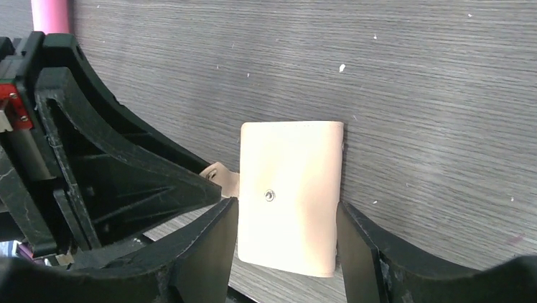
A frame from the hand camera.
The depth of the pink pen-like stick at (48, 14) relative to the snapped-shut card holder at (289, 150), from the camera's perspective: farther.
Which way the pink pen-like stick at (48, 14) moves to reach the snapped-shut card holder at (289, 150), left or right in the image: right.
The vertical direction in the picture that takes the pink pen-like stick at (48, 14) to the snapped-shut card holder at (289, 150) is down.
